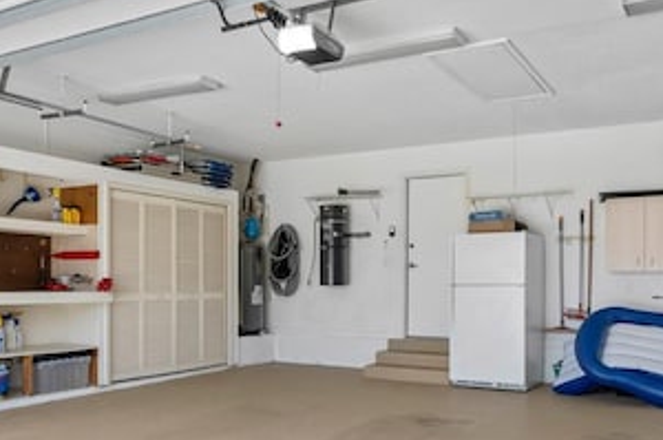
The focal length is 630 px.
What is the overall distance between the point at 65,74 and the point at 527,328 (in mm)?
4951

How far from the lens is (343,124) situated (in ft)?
23.0

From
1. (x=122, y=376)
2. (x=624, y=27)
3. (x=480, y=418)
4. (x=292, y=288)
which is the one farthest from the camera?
(x=292, y=288)

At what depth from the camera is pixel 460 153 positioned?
25.7 ft

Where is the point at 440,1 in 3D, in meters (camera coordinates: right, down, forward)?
(0.68, -1.30, 3.94)

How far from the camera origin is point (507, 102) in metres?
6.07

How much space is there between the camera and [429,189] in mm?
8071

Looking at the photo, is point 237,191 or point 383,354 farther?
point 237,191

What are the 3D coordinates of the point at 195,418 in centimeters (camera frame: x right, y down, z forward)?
(-113, 169, 522)

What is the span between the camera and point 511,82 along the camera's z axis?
5.46 metres

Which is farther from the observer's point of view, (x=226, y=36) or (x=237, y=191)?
(x=237, y=191)

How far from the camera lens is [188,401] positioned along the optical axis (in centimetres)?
605

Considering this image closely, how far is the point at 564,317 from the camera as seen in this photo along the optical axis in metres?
6.87

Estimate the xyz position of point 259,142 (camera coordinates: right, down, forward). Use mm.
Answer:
(-843, -905, 7985)

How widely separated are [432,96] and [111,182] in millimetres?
3499

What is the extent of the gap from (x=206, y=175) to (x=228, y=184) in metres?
0.41

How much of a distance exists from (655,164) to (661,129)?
378mm

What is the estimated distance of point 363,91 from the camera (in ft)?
19.1

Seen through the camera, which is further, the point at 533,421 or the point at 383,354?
the point at 383,354

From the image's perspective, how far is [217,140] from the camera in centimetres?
796

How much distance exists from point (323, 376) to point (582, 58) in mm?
4604

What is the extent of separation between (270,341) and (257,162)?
257 cm

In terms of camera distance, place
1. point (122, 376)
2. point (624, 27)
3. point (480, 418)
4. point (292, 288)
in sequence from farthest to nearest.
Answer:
point (292, 288) → point (122, 376) → point (480, 418) → point (624, 27)
